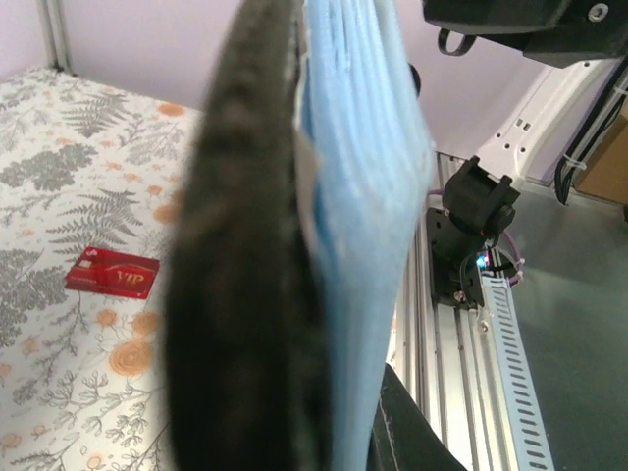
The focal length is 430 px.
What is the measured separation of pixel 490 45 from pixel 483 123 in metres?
0.145

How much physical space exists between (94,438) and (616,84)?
2.959ft

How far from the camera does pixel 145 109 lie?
76.1 centimetres

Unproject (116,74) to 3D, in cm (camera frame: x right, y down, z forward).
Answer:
(-39.0, -31.9, 85.1)

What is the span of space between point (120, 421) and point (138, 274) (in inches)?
6.68

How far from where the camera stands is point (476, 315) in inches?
21.30

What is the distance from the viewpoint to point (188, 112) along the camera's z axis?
784 mm

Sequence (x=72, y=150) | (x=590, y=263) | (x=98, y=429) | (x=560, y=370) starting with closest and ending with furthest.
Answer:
(x=98, y=429)
(x=560, y=370)
(x=72, y=150)
(x=590, y=263)

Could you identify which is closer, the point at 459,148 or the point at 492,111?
the point at 492,111

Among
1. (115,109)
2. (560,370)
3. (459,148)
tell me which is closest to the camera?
(560,370)

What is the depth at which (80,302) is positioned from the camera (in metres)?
0.451

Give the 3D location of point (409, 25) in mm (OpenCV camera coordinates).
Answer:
(164, -360, 716)

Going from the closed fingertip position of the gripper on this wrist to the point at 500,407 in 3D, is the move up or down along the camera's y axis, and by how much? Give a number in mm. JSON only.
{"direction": "down", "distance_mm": 152}

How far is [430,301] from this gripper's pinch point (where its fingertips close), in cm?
47.9

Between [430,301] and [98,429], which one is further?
[430,301]

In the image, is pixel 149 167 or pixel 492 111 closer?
pixel 149 167

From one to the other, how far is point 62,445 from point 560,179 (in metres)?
0.880

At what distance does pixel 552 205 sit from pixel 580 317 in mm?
290

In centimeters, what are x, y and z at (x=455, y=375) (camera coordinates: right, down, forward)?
(16.0, 15.8, 47.1)

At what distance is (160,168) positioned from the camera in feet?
2.109

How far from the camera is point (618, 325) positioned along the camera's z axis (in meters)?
0.578

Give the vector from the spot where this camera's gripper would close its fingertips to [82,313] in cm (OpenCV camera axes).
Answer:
(-24.1, 4.5, 34.6)

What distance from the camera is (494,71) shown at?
0.744 metres

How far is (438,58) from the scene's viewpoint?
0.744 m

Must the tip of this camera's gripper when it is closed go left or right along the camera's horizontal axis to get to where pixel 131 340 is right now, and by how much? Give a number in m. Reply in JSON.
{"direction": "left", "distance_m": 0.187}

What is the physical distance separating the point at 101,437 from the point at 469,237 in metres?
0.466

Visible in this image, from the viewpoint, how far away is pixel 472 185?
0.522 meters
